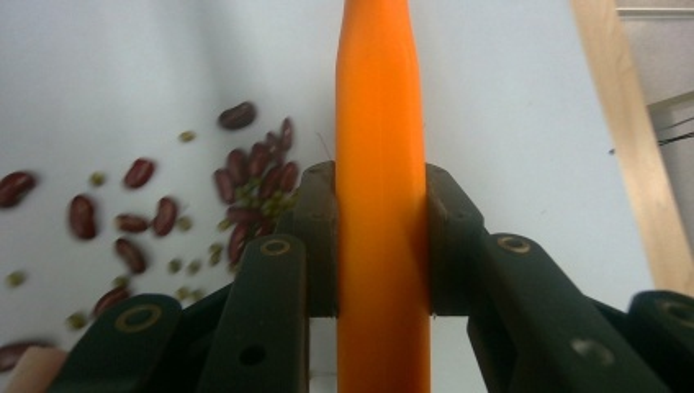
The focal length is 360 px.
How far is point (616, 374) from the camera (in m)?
0.044
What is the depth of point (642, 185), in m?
0.302
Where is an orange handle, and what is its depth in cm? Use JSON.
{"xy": [378, 166], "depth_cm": 7.8}
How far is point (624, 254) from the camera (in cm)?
25.4
